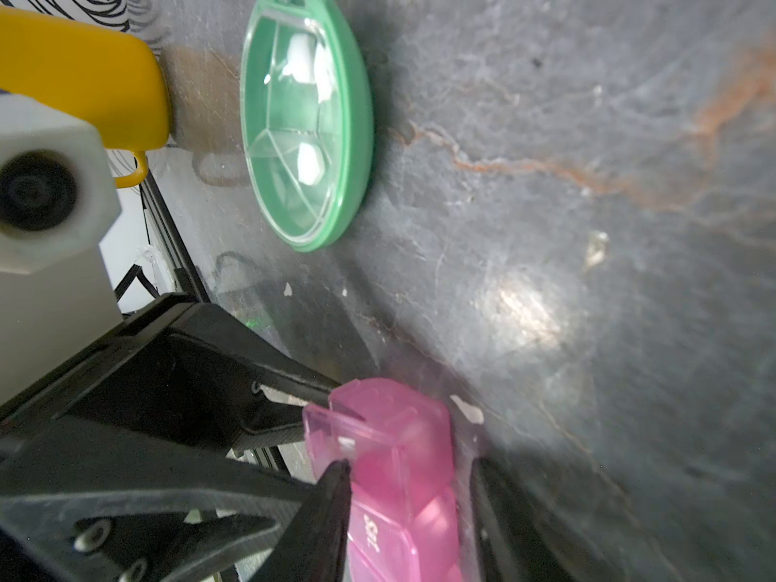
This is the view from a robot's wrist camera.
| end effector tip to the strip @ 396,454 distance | 1.5 centimeters. |
